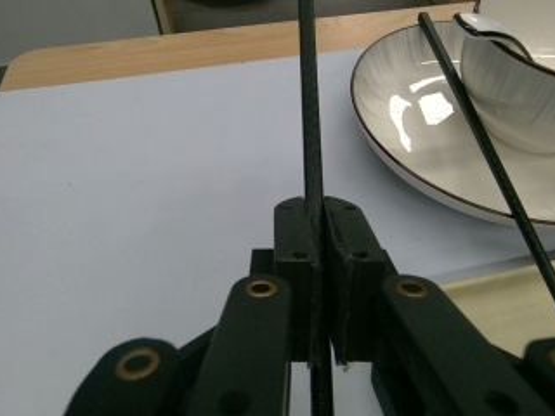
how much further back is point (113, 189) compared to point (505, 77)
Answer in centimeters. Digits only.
3.9
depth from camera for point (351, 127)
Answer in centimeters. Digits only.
25.1
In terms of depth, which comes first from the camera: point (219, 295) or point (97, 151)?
point (219, 295)
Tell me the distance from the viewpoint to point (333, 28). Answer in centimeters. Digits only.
36.8
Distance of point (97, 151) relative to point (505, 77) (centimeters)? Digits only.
23.4
